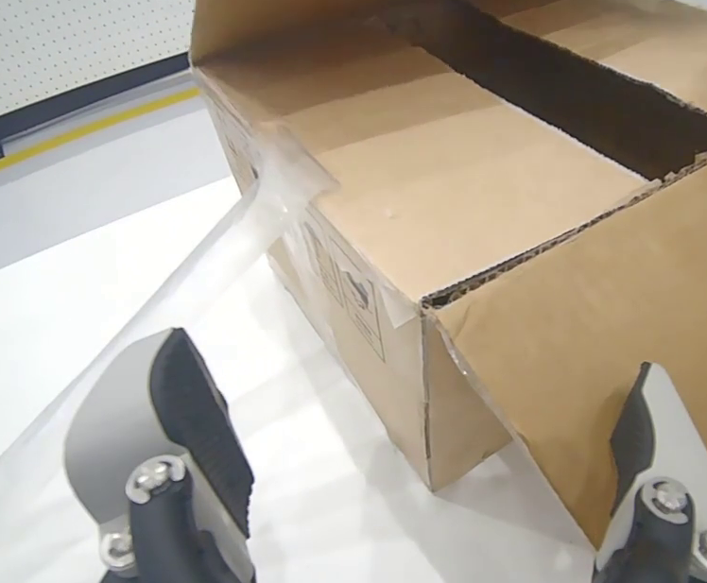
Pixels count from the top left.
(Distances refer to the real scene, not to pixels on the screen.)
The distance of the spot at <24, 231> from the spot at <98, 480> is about 1.85 metres.
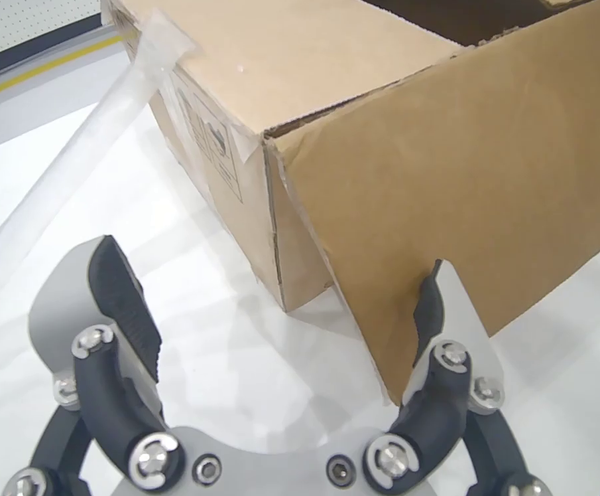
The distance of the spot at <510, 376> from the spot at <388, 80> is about 0.21 metres.
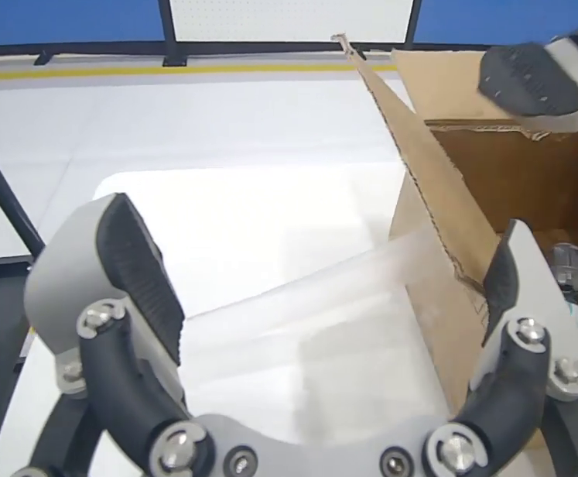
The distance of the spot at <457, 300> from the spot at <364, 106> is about 1.81 metres.
